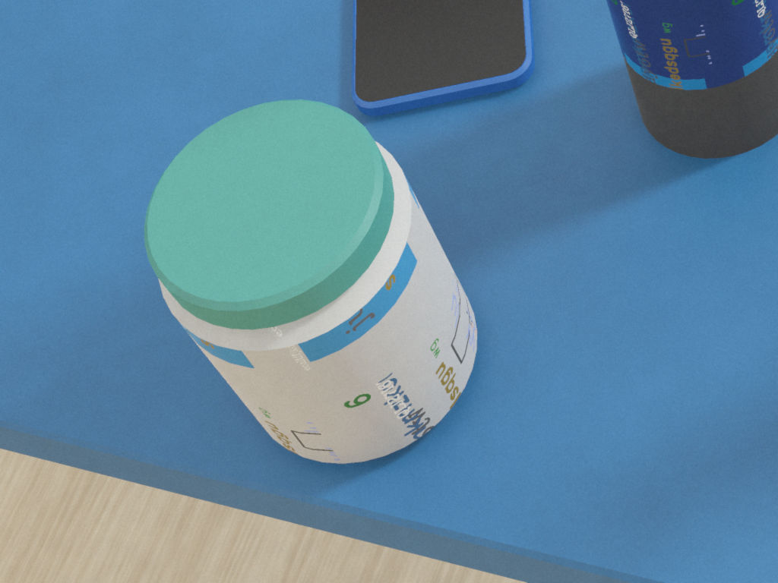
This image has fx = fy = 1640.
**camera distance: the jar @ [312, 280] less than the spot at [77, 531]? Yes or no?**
Yes

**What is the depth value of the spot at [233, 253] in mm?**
496 millimetres

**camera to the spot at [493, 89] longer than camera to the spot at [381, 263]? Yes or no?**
Yes

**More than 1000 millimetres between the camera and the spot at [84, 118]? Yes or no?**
No

